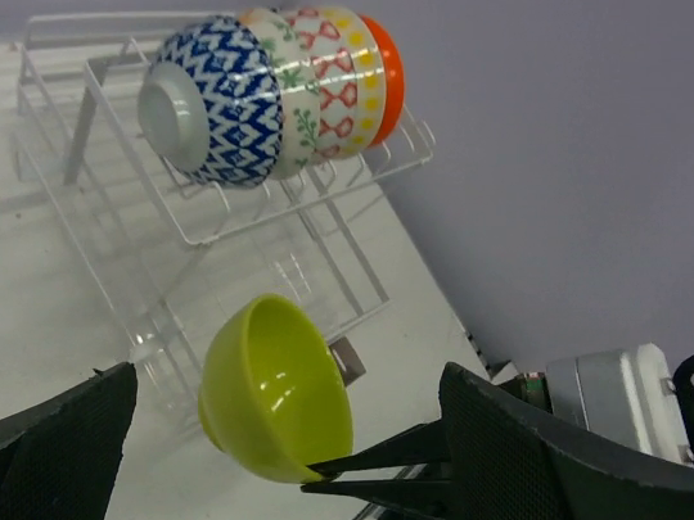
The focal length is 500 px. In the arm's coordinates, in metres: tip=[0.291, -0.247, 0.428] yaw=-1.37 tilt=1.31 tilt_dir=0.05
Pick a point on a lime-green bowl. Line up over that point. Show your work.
Lime-green bowl: pixel (251, 392)
Where the gripper would land: (74, 495)
Error right in the image: about 0.030 m
Error up in the image: about 0.026 m
Image right, in the arm's axes = (cos(yaw), sin(yaw)) = (cos(-1.37), sin(-1.37)) = (0.199, -0.980)
Image up, in the arm's axes = (-sin(yaw), cos(yaw)) = (0.980, 0.199)
Move = error right * image right + error up * image up = 0.030 * (0.199, -0.980) + 0.026 * (0.980, 0.199) = (0.031, -0.024) m
Goal = tip + move = (0.291, -0.247) + (0.031, -0.024) = (0.322, -0.271) m
Distance to move = sqrt(0.031^2 + (-0.024)^2) = 0.039 m
Already lined up (within 0.02 m)? 0.039 >= 0.02, so no
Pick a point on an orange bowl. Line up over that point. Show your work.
Orange bowl: pixel (393, 67)
Where the gripper would land: (74, 495)
Error right in the image: about 0.132 m
Error up in the image: about 0.298 m
Image right, in the arm's axes = (cos(yaw), sin(yaw)) = (cos(-1.37), sin(-1.37)) = (0.199, -0.980)
Image up, in the arm's axes = (-sin(yaw), cos(yaw)) = (0.980, 0.199)
Move = error right * image right + error up * image up = 0.132 * (0.199, -0.980) + 0.298 * (0.980, 0.199) = (0.318, -0.070) m
Goal = tip + move = (0.291, -0.247) + (0.318, -0.070) = (0.609, -0.317) m
Distance to move = sqrt(0.318^2 + (-0.070)^2) = 0.326 m
Already lined up (within 0.02 m)? 0.326 >= 0.02, so no
